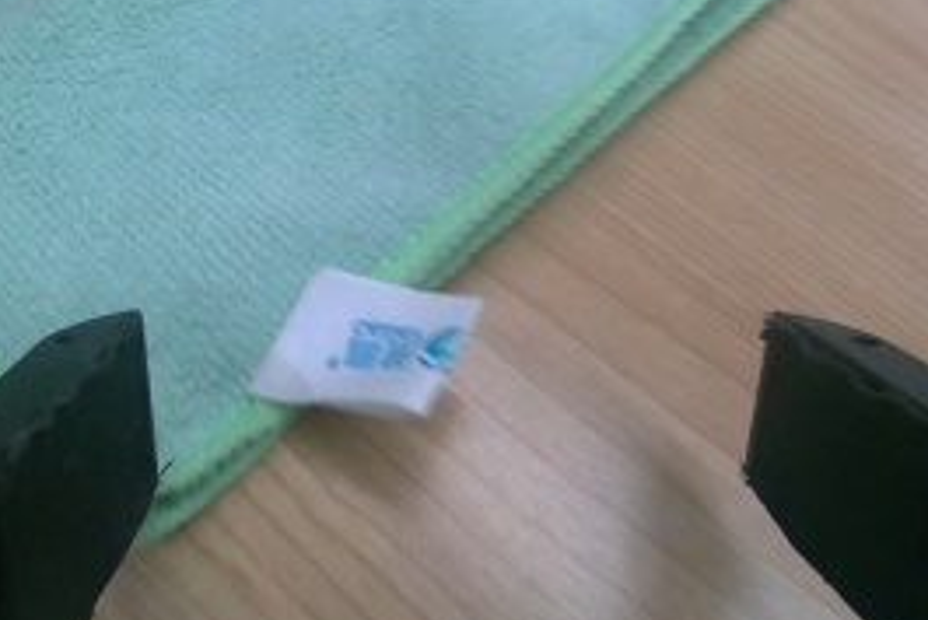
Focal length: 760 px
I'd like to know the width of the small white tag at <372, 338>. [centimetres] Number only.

1.9

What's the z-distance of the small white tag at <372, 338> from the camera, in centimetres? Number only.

11.1

